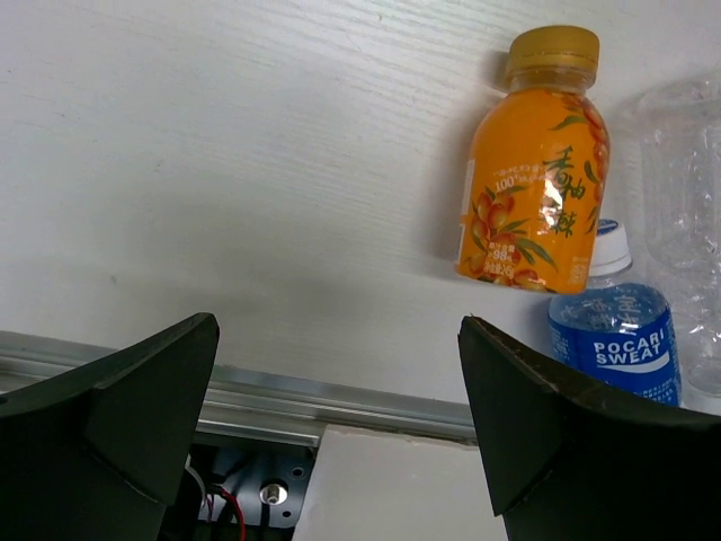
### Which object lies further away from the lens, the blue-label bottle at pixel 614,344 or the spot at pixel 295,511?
the spot at pixel 295,511

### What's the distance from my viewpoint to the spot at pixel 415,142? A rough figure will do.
23cm

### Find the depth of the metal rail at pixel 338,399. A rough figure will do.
29cm

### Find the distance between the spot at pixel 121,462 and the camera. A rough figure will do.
9cm

